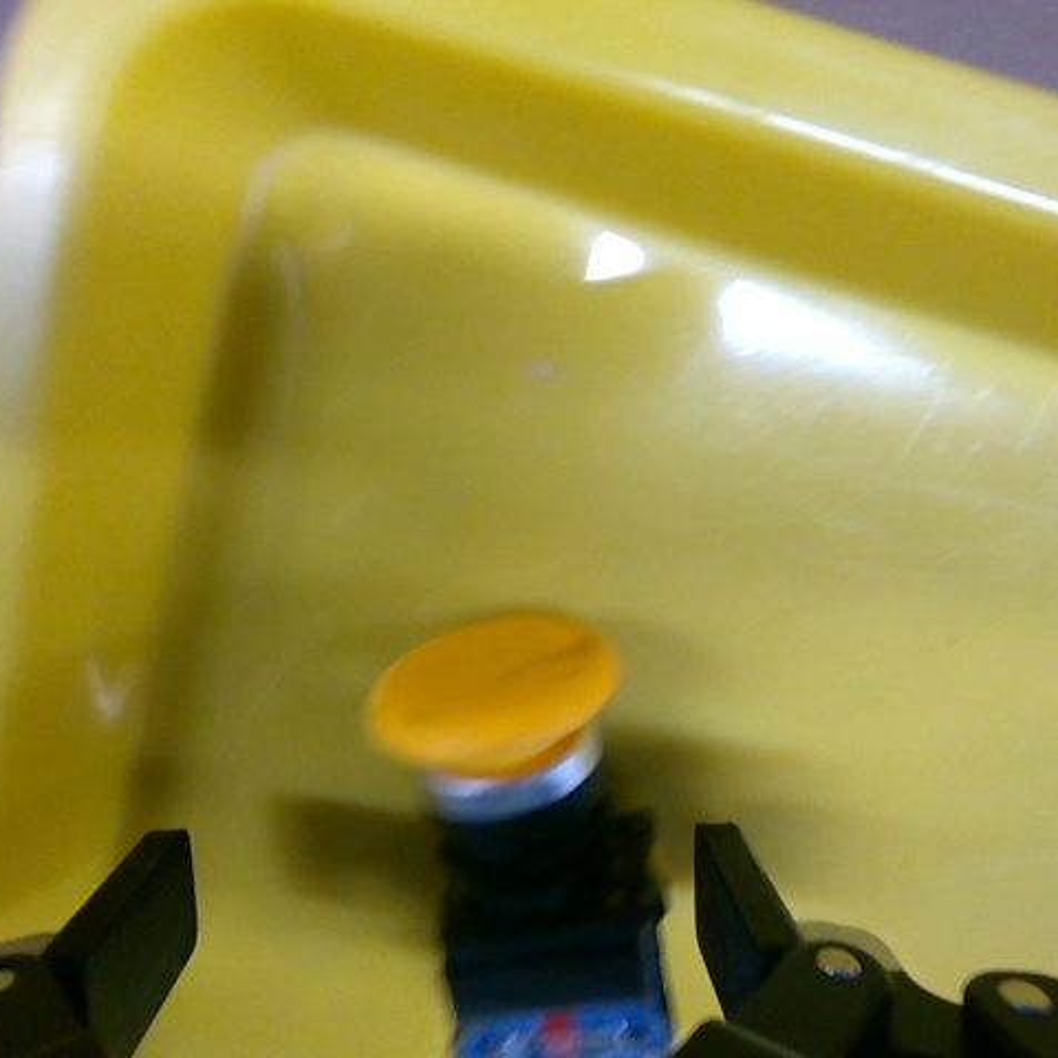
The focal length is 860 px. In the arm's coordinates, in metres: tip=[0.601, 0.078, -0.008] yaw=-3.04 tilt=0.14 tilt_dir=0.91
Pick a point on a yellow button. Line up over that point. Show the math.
Yellow button: pixel (501, 765)
Going straight down, the gripper lands at: (444, 842)
Offset right in the picture: about 0.015 m
Offset up in the picture: about 0.035 m
Picture right, in the arm's axes = (cos(yaw), sin(yaw)) = (cos(-3.04), sin(-3.04)) = (-0.995, -0.101)
Picture up, in the arm's axes = (-sin(yaw), cos(yaw)) = (0.101, -0.995)
Move = offset right * picture right + offset up * picture up = 0.015 * (-0.995, -0.101) + 0.035 * (0.101, -0.995) = (-0.011, -0.036) m
New position = tip + move = (0.601, 0.078) + (-0.011, -0.036) = (0.590, 0.042) m
Length of the move = sqrt((-0.011)^2 + (-0.036)^2) = 0.038 m
Lined up already (within 0.02 m)? 0.038 >= 0.02, so no
